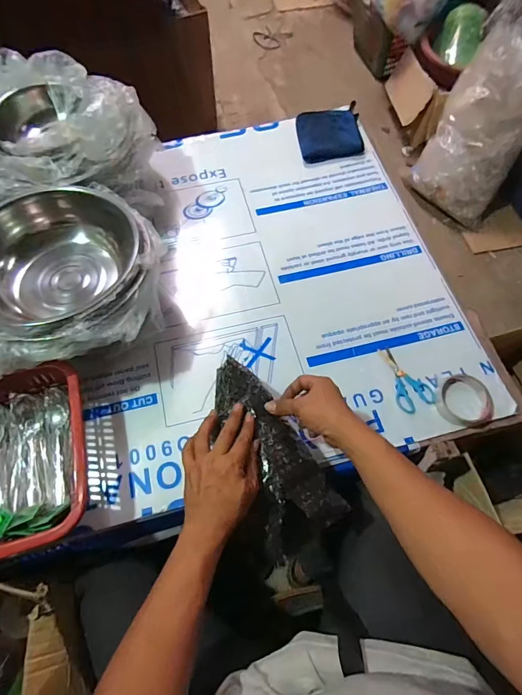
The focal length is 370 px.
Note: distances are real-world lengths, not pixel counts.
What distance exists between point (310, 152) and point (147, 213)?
1.300ft

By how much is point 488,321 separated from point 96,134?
4.193 ft

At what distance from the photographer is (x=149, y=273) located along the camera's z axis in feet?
1.864

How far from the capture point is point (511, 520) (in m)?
0.655

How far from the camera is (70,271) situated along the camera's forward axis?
63.6 cm

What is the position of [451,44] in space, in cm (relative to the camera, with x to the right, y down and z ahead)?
(66.7, -106.4, 131.0)

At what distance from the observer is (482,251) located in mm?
1311

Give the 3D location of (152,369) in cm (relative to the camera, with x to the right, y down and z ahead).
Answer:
(-18.9, 3.7, 64.7)

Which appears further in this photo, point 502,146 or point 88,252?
point 502,146

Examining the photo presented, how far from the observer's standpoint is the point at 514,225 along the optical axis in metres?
1.336

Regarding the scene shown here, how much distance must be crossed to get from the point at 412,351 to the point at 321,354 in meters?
0.163

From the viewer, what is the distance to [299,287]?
72.1cm

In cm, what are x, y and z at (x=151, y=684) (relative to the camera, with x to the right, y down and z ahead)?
(-8.8, 27.1, 29.9)

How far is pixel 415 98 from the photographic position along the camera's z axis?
1.388 m

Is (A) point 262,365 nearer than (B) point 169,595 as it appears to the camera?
No

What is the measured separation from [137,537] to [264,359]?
33.9 centimetres

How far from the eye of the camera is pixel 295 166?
0.844m

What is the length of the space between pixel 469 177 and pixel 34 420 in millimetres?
1411

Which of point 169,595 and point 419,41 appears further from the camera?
point 419,41

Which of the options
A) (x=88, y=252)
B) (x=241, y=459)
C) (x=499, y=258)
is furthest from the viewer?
(x=499, y=258)

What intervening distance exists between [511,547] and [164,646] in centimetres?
30.7

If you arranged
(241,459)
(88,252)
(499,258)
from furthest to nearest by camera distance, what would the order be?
(499,258) > (88,252) > (241,459)

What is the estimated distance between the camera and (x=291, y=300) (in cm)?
71.0
